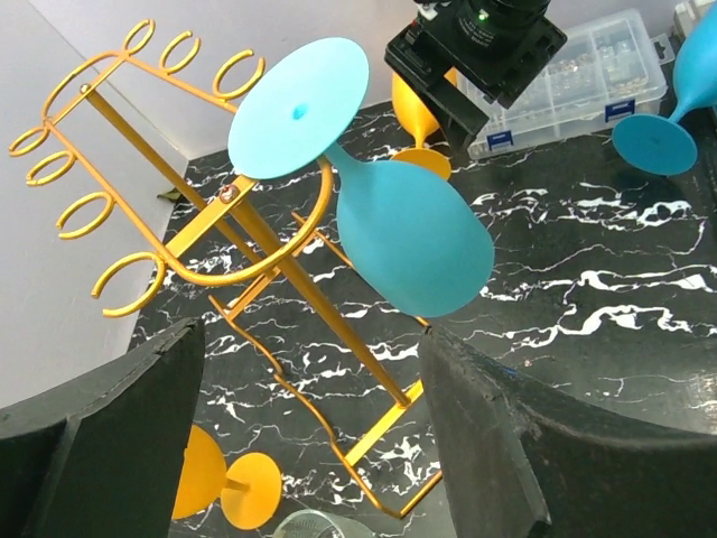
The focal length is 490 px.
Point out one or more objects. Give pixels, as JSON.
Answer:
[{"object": "gold wire wine glass rack", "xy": [333, 319]}]

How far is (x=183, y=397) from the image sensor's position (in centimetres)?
12.6

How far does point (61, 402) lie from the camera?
0.079 m

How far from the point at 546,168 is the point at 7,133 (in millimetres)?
647

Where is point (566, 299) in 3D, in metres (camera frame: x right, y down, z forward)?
(0.195, 0.029, 0.473)

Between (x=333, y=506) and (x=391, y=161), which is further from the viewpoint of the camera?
(x=333, y=506)

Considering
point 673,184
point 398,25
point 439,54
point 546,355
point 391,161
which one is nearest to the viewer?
point 391,161

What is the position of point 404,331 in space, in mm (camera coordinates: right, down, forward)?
(48, 66, 521)

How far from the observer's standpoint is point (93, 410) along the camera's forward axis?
7.7cm

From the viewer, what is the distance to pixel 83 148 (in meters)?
0.665

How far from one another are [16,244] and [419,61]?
515 millimetres

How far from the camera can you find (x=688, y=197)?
478mm

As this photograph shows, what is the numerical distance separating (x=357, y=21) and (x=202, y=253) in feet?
1.271

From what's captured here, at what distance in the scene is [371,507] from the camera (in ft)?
1.452

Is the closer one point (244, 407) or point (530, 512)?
point (530, 512)

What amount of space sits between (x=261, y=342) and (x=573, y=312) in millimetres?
344

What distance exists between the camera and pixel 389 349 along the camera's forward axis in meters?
0.517

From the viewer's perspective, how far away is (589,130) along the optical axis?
1.817ft
